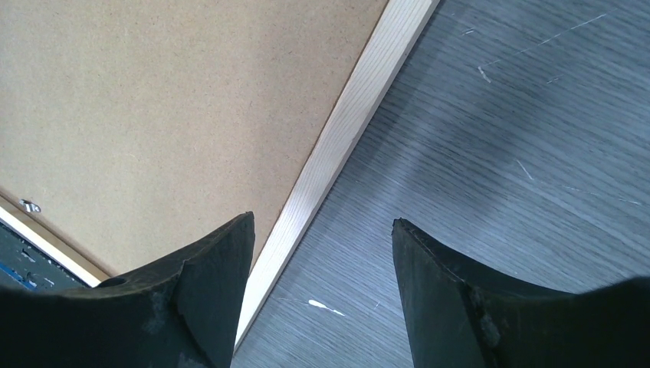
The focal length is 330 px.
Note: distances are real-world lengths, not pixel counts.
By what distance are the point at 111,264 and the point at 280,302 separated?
5.98 inches

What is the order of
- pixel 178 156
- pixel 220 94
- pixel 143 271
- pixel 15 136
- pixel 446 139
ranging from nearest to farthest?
1. pixel 143 271
2. pixel 446 139
3. pixel 220 94
4. pixel 178 156
5. pixel 15 136

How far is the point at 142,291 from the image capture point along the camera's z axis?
6.4 centimetres

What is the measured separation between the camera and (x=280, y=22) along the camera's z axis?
0.160 m

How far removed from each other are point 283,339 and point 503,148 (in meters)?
0.202

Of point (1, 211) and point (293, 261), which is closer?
point (293, 261)

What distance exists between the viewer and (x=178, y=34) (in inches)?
7.15

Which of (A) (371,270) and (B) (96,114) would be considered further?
(B) (96,114)

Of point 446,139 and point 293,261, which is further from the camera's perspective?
point 293,261

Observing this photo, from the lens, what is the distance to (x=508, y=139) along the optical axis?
0.147 metres

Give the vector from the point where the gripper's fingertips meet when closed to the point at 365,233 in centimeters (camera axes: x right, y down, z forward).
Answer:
(2.5, 1.1, 4.2)

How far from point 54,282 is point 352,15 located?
15.43 inches

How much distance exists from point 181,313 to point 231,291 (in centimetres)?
4.0

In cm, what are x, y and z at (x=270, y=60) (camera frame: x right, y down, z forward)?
(-2.9, -6.3, 16.7)

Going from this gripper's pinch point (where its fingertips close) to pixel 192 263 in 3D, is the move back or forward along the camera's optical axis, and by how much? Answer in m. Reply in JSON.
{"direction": "back", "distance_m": 0.060}

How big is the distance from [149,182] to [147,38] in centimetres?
9.0

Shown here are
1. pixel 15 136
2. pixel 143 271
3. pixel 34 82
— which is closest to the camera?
pixel 143 271

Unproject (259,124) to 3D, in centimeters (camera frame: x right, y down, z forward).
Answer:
(-3.7, -3.3, 17.9)

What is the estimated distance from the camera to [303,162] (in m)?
0.179

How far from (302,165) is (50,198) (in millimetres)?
239

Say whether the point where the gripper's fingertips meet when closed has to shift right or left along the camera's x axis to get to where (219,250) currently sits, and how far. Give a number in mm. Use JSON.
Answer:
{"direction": "left", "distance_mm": 31}

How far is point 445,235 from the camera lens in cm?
17.4

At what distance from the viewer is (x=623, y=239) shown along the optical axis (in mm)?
145

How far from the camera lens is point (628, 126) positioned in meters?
0.130

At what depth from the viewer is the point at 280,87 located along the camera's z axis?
16.9 centimetres

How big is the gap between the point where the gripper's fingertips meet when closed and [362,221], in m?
0.046

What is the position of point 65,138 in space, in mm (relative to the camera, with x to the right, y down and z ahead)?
(-193, -34, 242)
